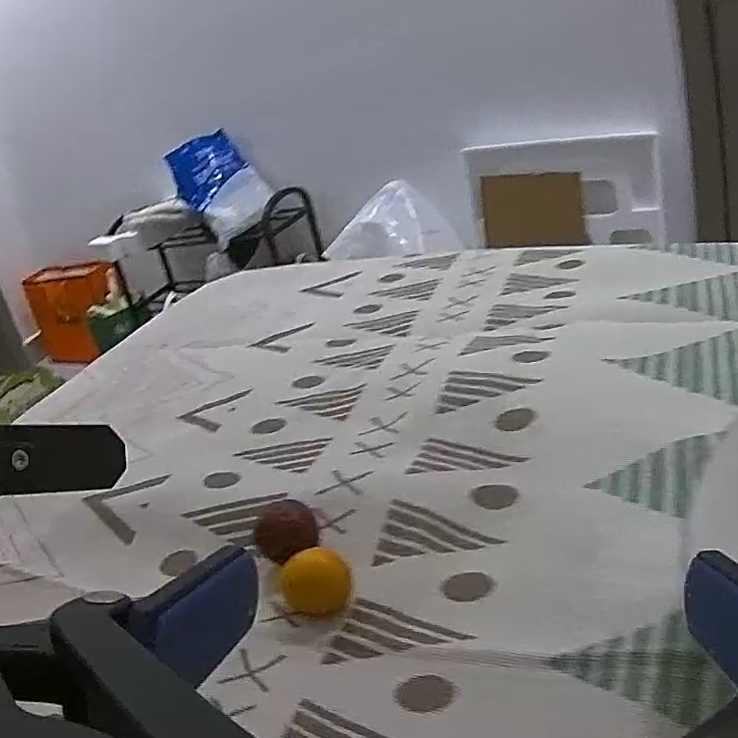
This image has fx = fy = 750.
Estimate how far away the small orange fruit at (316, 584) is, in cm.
26.5
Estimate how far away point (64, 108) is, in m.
2.04
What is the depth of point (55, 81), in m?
2.00
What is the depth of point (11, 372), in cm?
248.6
